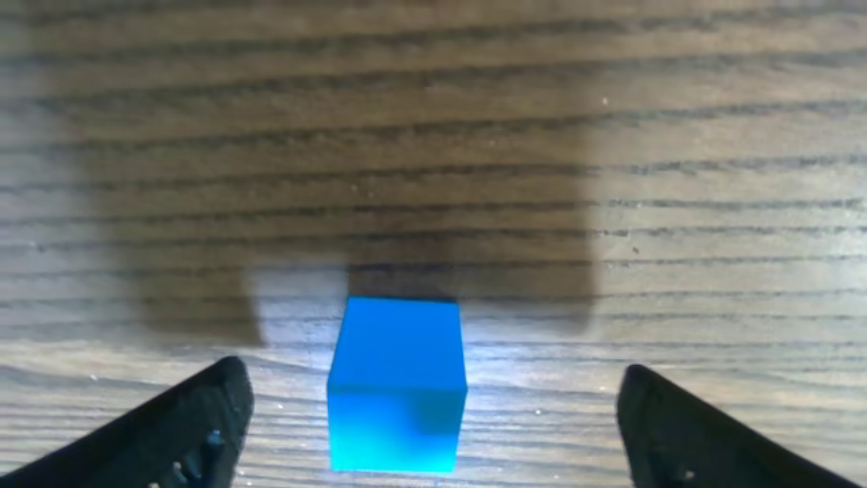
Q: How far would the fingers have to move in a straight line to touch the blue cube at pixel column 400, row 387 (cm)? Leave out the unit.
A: 1.7
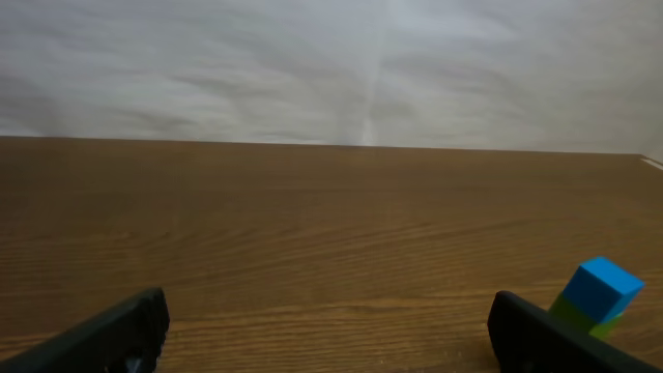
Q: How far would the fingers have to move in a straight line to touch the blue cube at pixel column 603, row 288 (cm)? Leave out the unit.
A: 23.2
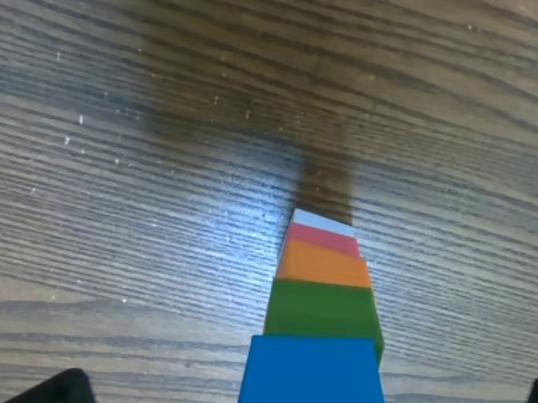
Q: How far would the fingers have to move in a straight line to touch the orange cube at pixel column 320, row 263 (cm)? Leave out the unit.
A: 4.4
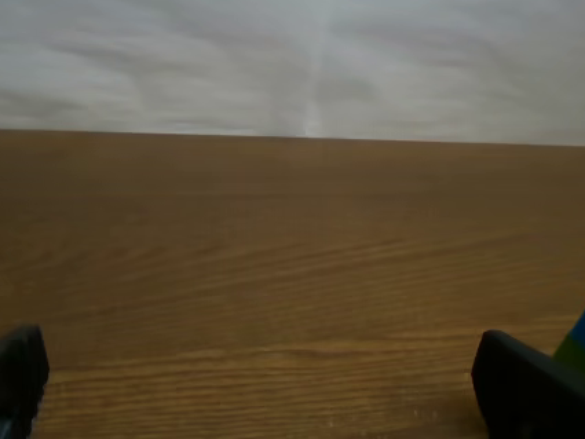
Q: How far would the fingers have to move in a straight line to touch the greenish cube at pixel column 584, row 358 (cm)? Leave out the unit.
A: 24.5
